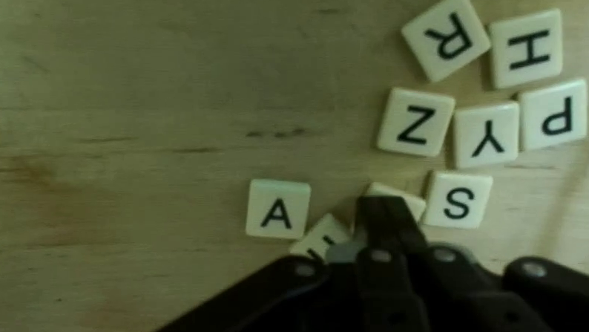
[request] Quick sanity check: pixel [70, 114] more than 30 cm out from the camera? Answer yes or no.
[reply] No.
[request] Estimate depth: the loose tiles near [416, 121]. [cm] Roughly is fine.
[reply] 16 cm.
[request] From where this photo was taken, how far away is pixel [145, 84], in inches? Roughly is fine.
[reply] 6 in.
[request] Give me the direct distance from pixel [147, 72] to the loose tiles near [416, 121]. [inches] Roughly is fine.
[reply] 3 in.
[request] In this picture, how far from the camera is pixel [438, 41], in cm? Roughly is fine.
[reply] 15 cm.
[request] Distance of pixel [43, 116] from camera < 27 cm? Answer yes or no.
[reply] Yes.
